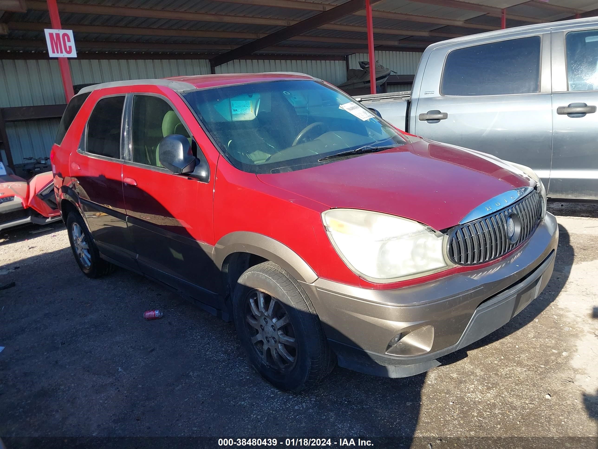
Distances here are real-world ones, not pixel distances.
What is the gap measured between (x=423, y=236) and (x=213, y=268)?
1.37 m

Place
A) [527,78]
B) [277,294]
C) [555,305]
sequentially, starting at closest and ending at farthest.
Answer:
[277,294]
[555,305]
[527,78]

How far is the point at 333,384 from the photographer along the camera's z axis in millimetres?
2727

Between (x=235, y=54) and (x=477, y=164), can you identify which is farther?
(x=235, y=54)

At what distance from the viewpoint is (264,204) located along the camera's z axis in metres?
2.47

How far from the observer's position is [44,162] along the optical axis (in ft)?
30.3

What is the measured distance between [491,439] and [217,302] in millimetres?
1722

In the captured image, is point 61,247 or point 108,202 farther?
point 61,247

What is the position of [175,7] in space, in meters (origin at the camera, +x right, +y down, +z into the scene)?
(-2.86, -5.02, 10.84)

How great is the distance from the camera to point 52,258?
5.61 metres

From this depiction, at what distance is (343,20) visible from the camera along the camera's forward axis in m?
14.9

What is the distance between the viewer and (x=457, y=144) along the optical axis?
474cm

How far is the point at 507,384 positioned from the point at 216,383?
65.4 inches

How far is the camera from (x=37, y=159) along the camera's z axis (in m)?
9.32

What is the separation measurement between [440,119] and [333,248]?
3185 mm

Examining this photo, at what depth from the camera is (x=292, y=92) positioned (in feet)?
11.2

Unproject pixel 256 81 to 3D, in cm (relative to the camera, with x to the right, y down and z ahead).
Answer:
(-30, -102, 335)

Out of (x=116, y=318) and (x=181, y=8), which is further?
(x=181, y=8)

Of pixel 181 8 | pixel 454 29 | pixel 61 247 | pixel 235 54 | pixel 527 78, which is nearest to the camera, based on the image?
pixel 527 78

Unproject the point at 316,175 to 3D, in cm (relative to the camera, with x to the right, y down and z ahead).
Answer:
(10, -27, 257)

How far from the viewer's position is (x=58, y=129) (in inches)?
189

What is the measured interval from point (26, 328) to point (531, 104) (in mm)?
4864

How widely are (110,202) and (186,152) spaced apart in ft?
4.44
